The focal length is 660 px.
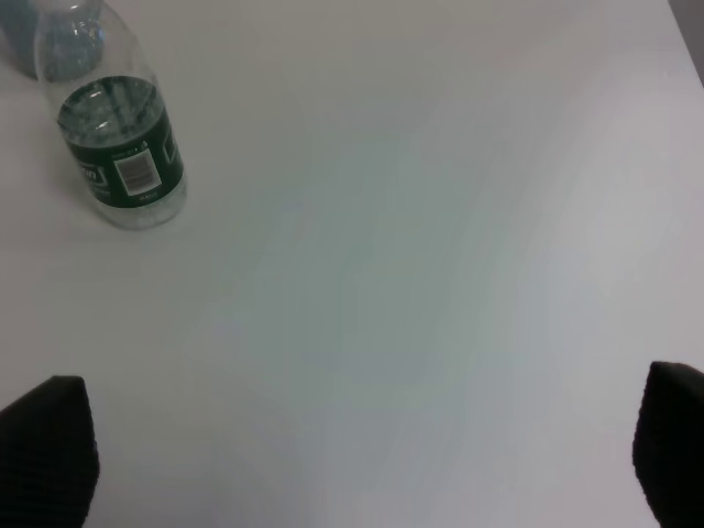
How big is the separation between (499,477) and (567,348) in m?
0.084

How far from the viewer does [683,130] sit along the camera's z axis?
1.509 feet

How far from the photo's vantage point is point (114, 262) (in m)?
0.391

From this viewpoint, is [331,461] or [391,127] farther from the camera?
[391,127]

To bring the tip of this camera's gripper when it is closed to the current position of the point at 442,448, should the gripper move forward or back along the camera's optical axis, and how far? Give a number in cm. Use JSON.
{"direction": "forward", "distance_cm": 20.7}

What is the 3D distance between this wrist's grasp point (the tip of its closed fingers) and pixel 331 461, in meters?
0.213

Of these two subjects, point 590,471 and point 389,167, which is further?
point 389,167

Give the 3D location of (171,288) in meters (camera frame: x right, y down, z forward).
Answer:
(-0.102, 0.012, 0.381)

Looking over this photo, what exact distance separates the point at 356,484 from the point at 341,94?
0.922 feet

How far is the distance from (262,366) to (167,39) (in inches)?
11.65

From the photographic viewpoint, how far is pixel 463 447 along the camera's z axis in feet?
1.073

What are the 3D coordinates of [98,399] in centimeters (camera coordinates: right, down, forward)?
(-12.8, 6.7, 34.0)

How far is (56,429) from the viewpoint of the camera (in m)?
0.105

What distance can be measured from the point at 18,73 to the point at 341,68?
23.7 cm

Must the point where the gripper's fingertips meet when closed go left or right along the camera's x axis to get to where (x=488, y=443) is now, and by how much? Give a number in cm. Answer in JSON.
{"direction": "right", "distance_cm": 6.4}

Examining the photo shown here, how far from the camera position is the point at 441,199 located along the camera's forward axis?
1.382ft

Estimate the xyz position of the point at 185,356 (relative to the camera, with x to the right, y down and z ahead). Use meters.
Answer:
(-0.088, 0.047, 0.355)

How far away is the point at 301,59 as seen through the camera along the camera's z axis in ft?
1.643

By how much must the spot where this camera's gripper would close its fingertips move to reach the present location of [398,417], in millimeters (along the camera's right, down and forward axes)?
(20, 45, 216)

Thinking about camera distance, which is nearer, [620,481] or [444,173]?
[620,481]

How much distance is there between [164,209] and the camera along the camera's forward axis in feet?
1.303

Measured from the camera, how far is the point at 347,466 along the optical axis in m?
0.321

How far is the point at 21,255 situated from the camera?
393mm

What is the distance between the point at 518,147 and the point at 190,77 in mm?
241

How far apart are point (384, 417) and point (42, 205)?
9.89 inches
